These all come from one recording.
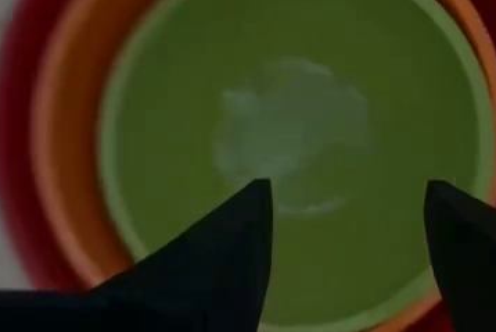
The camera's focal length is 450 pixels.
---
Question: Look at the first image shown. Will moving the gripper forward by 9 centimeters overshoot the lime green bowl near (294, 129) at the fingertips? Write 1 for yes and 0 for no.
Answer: 0

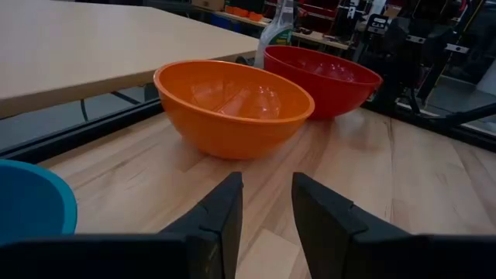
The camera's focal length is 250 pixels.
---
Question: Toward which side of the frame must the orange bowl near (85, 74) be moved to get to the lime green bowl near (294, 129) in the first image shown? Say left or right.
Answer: right

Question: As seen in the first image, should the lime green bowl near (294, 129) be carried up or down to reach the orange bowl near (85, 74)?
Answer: up

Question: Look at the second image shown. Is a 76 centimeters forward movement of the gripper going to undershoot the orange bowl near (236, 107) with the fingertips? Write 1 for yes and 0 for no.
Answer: 0

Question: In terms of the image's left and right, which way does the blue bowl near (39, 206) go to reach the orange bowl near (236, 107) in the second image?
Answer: right

